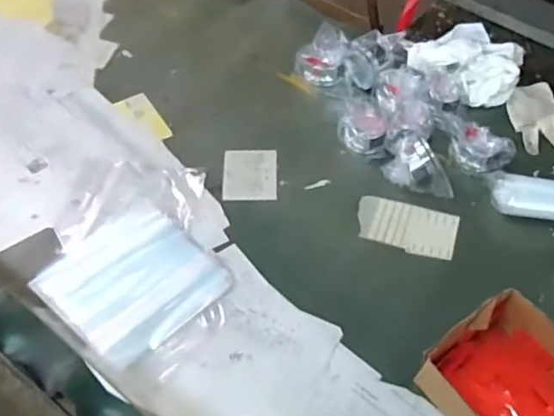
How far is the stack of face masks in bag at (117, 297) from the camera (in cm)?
73.7
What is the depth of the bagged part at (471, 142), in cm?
85.8
